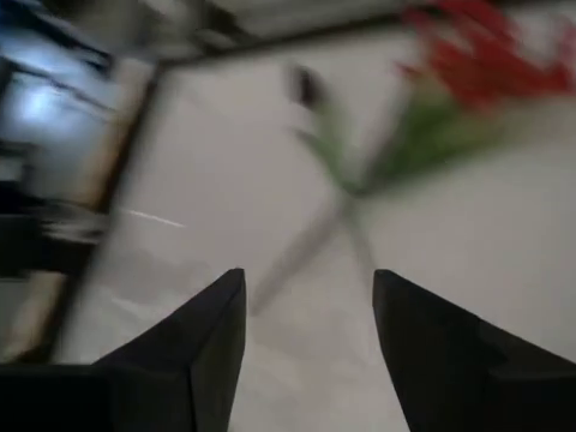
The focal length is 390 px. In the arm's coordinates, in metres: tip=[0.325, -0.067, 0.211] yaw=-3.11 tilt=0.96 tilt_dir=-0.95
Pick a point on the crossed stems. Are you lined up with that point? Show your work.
Crossed stems: at (351, 195)
Where the gripper would land if lowered straight down: (490, 341)
Gap right in the image ≈ -0.096 m
Gap up in the image ≈ 0.140 m
Image right, in the arm's axes = (cos(yaw), sin(yaw)) = (cos(-3.11), sin(-3.11)) = (-1.000, -0.032)
Image up, in the arm's axes = (-sin(yaw), cos(yaw)) = (0.032, -1.000)
Move = gap right × image right + gap up × image up = -0.096 × (-1.000, -0.032) + 0.140 × (0.032, -1.000) = (0.100, -0.137) m
New position = tip + move = (0.325, -0.067) + (0.100, -0.137) = (0.425, -0.204) m
Length of the move = √(0.100² + (-0.137)²) = 0.170 m
Lined up (within 0.02 m)? 0.170 ≥ 0.02, so no
